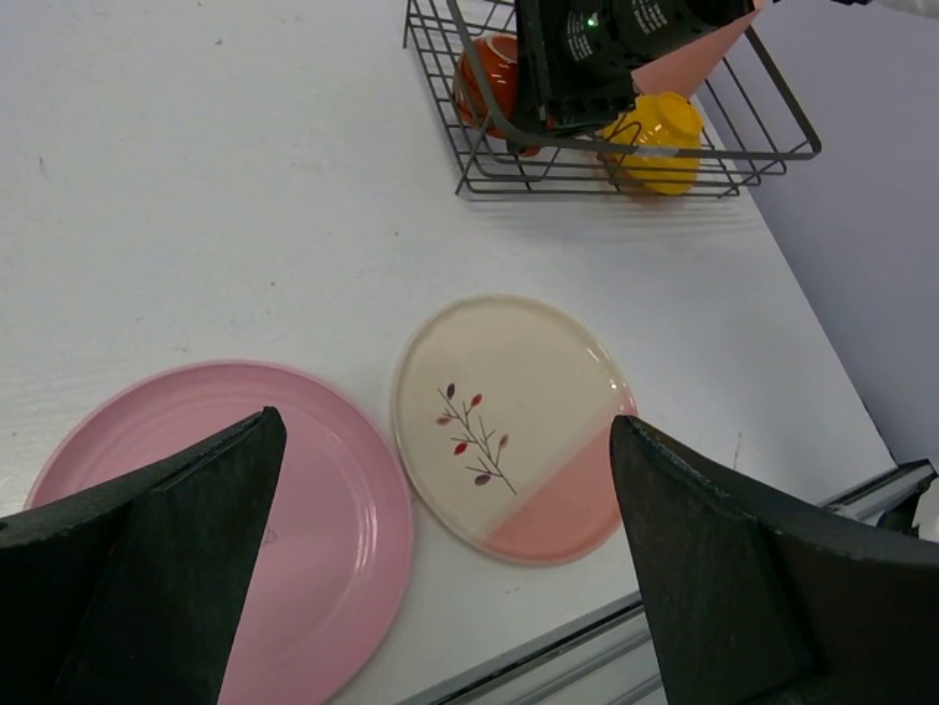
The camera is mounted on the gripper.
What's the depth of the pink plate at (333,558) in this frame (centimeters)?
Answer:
Maybe 34.9 centimetres.
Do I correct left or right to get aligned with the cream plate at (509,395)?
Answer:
Right, I think.
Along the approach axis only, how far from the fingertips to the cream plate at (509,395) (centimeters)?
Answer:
The cream plate at (509,395) is 17.7 centimetres ahead.
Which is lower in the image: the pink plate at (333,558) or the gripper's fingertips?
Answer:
In the image, the pink plate at (333,558) appears lower than the gripper's fingertips.
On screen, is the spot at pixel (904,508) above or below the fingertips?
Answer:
The spot at pixel (904,508) appears below the fingertips in the photo.
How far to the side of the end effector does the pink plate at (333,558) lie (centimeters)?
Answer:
From here, 7.6 centimetres to the left.
